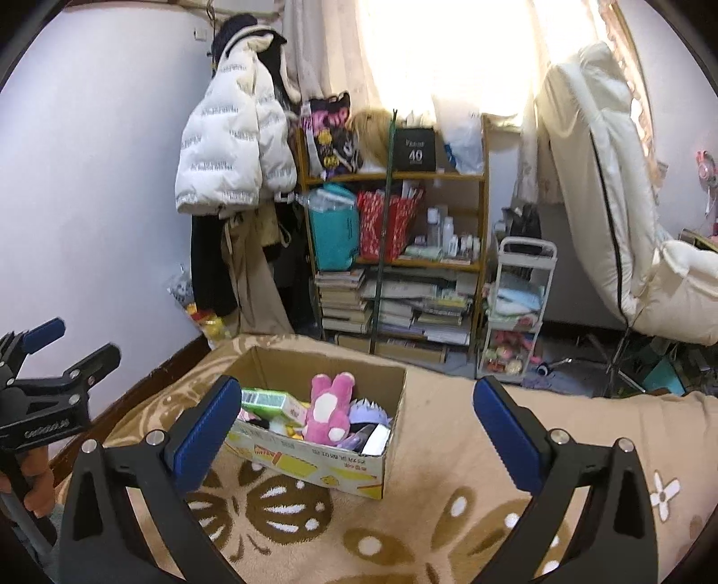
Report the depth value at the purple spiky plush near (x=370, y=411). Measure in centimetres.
Somewhere near 35.1 cm.

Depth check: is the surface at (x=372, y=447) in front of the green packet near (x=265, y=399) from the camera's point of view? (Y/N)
Y

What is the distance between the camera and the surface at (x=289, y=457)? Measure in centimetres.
Roughly 27.6 cm.

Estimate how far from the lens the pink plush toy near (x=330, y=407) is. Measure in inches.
12.9 in from the camera.

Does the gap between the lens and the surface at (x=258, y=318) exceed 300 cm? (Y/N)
N

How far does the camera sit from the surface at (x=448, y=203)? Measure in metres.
Around 1.108 m.

